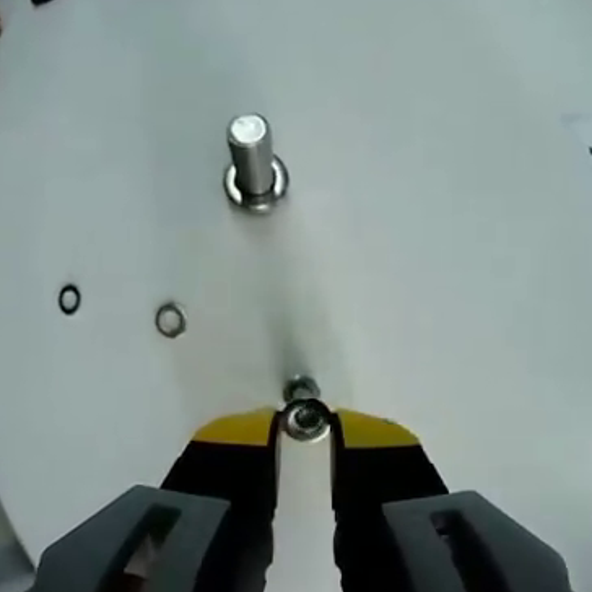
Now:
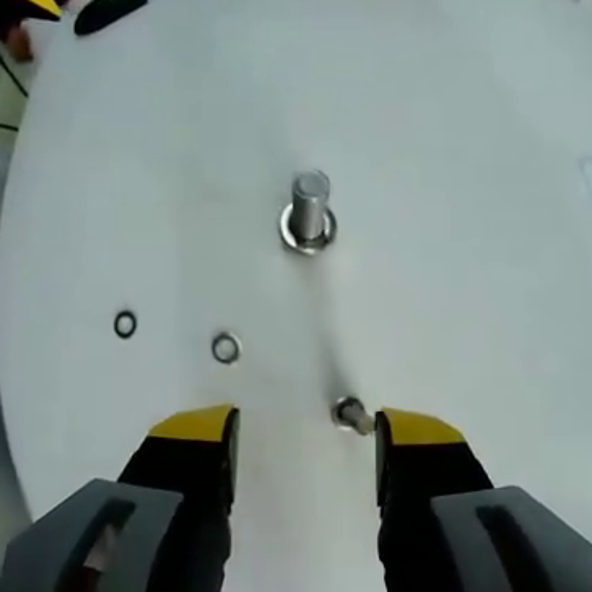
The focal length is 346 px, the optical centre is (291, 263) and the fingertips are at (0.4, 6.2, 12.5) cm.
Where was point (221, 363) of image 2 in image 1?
[165, 337]
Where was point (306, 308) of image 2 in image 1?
[258, 272]
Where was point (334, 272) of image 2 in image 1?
[288, 231]
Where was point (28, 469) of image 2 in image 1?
out of view
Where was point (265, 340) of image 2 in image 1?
[214, 309]
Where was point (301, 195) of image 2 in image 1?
[236, 143]
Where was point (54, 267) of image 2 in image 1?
[5, 244]
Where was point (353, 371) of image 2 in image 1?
[309, 339]
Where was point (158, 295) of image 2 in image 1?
[104, 264]
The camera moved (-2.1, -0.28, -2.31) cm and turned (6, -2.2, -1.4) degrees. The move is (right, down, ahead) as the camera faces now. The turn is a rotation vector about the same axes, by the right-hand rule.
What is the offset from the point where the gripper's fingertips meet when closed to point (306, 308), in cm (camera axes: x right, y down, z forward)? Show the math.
Match in image 1: (258, 272)
Lens distortion: small
Corrected for the turn = (258, 272) rotated by (-6, 2.2, 1.4) degrees = (271, 308)
Parallax in x = 271 − 306 = -35 px
Pixels from centre = 271 − 291 = -20 px
Depth = (focal length × move right − pixels from centre × move ahead) ÷ parallax = (346 × (-2.1) − (-20) × (-2.31)) ÷ (-35) = (-726.6 − 46.2) ÷ (-35) = -772.8 ÷ (-35) = 22.1 cm
Right of the camera = (x − centre x) × depth ÷ focal length = (306 − 291) × 22.1 ÷ 346 = 1.0 cm
Down from the camera = (y − centre y) × depth ÷ focal length = (308 − 263) × 22.1 ÷ 346 = 2.9 cm
From the fingertips = (right, down, depth) − fingertips = (1.0, 2.9, 22.1) − (0.4, 6.2, 12.5) = (0.6, -3.3, 9.6) cm
Would closing now pinch that exact spot? no
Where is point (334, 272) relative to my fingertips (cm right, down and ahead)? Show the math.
Match in image 1: (288, 231)
Lens distortion: small
Corrected for the turn = (288, 231) rotated by (-6, 2.2, 1.4) degrees = (302, 267)
Parallax in x = 302 − 334 = -32 px
Pixels from centre = 302 − 291 = 11 px
Depth = (focal length × move right − pixels from centre × move ahead) ÷ parallax = (346 × (-2.1) − 11 × (-2.31)) ÷ (-32) = (-726.6 − (-25.41)) ÷ (-32) = -701.19 ÷ (-32) = 21.9 cm
Right of the camera = (x − centre x) × depth ÷ focal length = (334 − 291) × 21.9 ÷ 346 = 2.7 cm
Down from the camera = (y − centre y) × depth ÷ focal length = (272 − 263) × 21.9 ÷ 346 = 0.6 cm
From the fingertips = (right, down, depth) − fingertips = (2.7, 0.6, 21.9) − (0.4, 6.2, 12.5) = (2.3, -5.6, 9.4) cm
Would closing now pinch that exact spot? no
